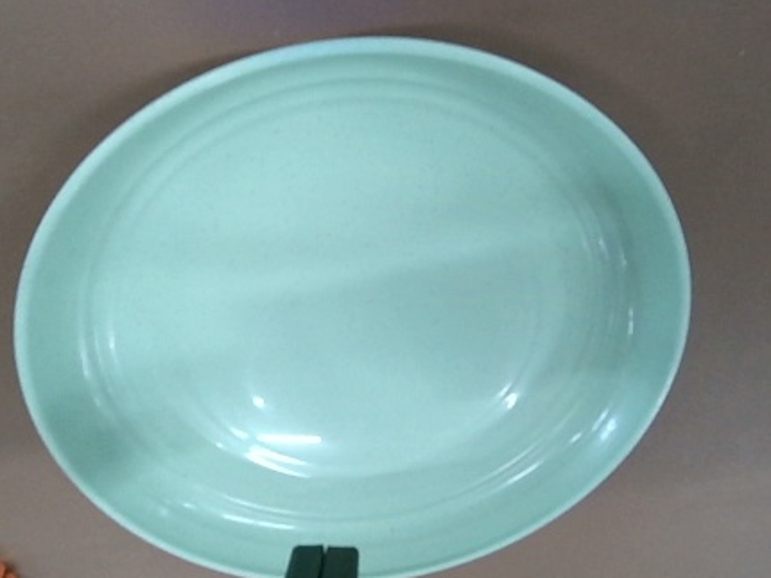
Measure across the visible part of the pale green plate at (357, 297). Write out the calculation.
True size ~ 18.8 cm
Opposite edges: (17, 309), (687, 309)
Size in the image = 687 - 17 = 670 px
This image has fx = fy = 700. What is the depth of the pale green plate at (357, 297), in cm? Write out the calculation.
Depth = focal length * true size / size in the image = 700 * 18.8 / 670 = 19.6 cm
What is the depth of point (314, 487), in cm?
26.3
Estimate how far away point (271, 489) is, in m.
0.260
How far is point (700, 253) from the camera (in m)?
0.227
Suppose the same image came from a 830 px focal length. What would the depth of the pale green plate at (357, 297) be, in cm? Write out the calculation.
Depth = focal length * true size / size in the image = 830 * 18.8 / 670 = 23.3 cm
